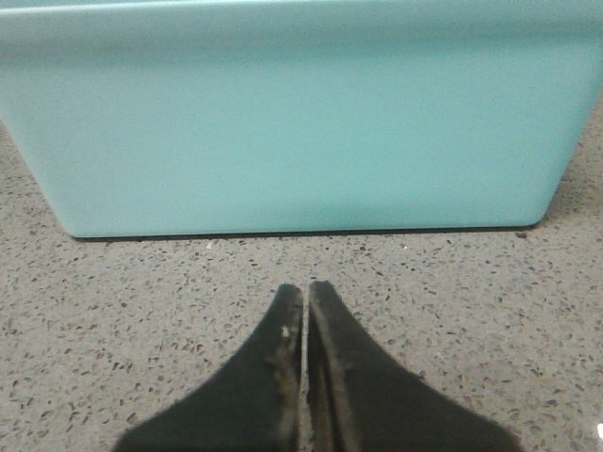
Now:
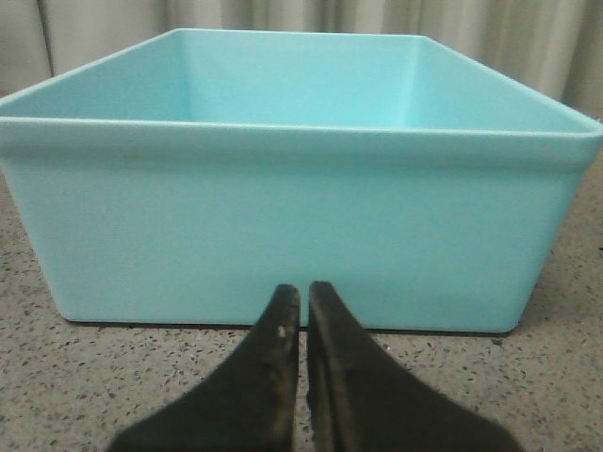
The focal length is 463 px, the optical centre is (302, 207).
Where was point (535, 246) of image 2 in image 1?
[567, 126]
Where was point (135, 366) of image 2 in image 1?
[146, 277]
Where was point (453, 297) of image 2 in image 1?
[475, 189]
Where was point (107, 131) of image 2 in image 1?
[80, 19]
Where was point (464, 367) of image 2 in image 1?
[487, 261]
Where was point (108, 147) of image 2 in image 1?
[84, 38]
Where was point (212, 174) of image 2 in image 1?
[203, 64]
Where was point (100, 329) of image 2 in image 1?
[107, 244]
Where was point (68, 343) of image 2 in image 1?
[76, 259]
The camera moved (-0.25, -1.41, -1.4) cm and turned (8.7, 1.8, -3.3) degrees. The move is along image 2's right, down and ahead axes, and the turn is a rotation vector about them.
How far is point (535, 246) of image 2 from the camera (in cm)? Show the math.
Same point in image 1: (567, 126)
Lens distortion: small
With the camera's turn undone = (567, 126) rotated by (-8.7, -1.8, 3.3) degrees = (547, 212)
Parallax in y = 212 - 246 = -34 px
Pixels from centre = 212 - 207 = 5 px
Depth = (focal length × move down - pixels from centre × move ahead) / parallax = (463 × (-1.41) - 5 × (-1.4)) / (-34) = (-652.83 - (-7)) / (-34) = -645.83 / (-34) = 19.0 cm
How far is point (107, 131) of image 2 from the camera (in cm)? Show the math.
Same point in image 1: (80, 19)
Lens distortion: small
With the camera's turn undone = (80, 19) rotated by (-8.7, -1.8, 3.3) degrees = (82, 82)
Parallax in y = 82 - 131 = -49 px
Pixels from centre = 82 - 207 = -125 px
Depth = (focal length × move down - pixels from centre × move ahead) / parallax = (463 × (-1.41) - (-125) × (-1.4)) / (-49) = (-652.83 - 175) / (-49) = -827.83 / (-49) = 16.9 cm
